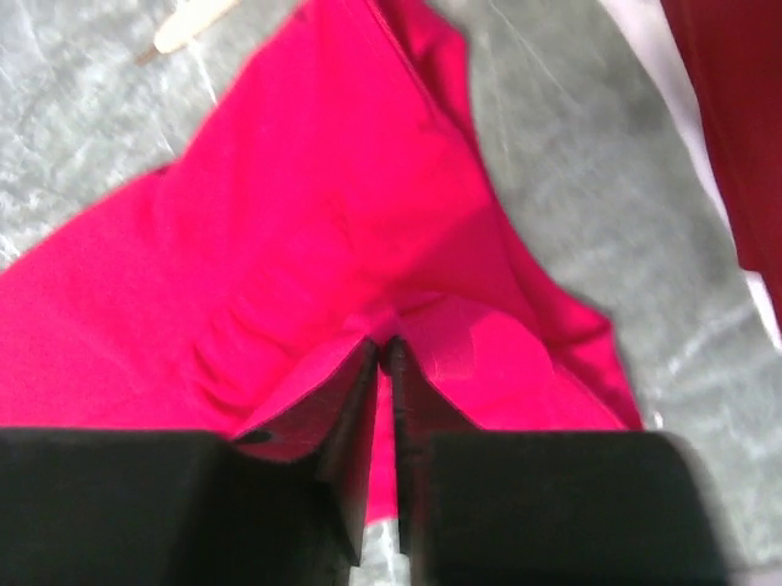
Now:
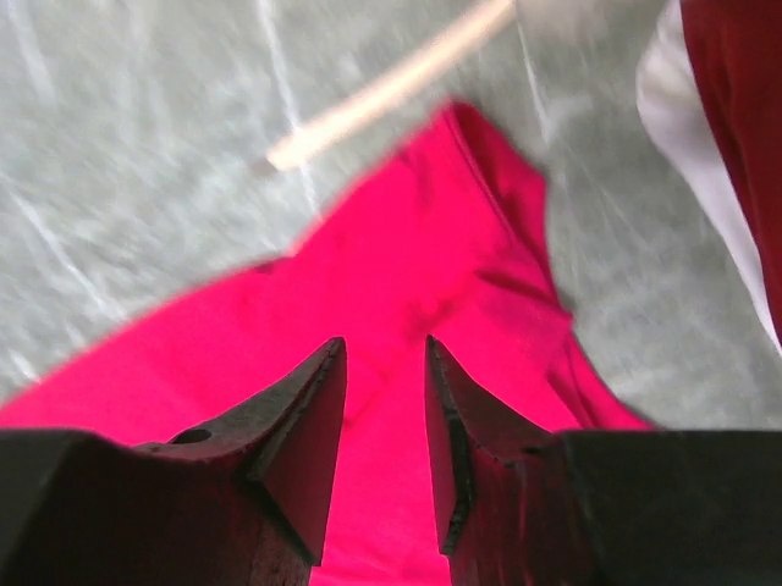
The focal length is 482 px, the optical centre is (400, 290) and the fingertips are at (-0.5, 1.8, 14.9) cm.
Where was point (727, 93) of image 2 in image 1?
out of view
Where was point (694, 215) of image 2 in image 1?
[628, 67]
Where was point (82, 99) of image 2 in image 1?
out of view
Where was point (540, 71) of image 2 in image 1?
out of view
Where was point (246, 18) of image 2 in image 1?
out of view
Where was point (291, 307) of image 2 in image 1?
[198, 216]
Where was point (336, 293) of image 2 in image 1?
[246, 194]
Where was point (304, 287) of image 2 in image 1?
[210, 191]
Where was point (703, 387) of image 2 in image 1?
[645, 263]
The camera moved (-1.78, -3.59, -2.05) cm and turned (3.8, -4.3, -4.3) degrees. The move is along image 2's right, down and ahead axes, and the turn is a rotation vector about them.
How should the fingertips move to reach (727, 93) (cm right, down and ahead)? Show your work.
In image 1: out of view, so can't triangulate
Depth by eye ≈ 14.3 cm
Right of the camera = (x - centre x) · depth / focal length = (727 - 400) · 14.3 / 482 = 9.7 cm
Down from the camera = (y - centre y) · depth / focal length = (93 - 290) · 14.3 / 482 = -5.8 cm
Offset = (right, down, depth) - fingertips = (9.7, -5.8, 14.3) - (-0.5, 1.8, 14.9) = (10.2, -7.6, -0.6) cm
If I closed now, would that point be between the fingertips? no
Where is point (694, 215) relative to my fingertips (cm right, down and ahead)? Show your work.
In image 1: (628, 67)
Lens distortion: small
Without the rotation = (628, 67) rotated by (-3.8, 4.3, 4.3) degrees = (682, 116)
Shift in y = 116 - 215 = -99 px
Pixels from centre = 116 - 290 = -174 px
Depth = (focal length · move down - pixels from centre · move ahead) / shift = (482 · (-3.59) - (-174) · (-2.05)) / (-99) = (-1730.38 - 356.7) / (-99) = -2087.08 / (-99) = 21.1 cm
Right of the camera = (x - centre x) · depth / focal length = (694 - 400) · 21.1 / 482 = 12.9 cm
Down from the camera = (y - centre y) · depth / focal length = (215 - 290) · 21.1 / 482 = -3.3 cm
Offset = (right, down, depth) - fingertips = (12.9, -3.3, 21.1) - (-0.5, 1.8, 14.9) = (13.4, -5.1, 6.2) cm
If I closed now, would that point be between the fingertips? no
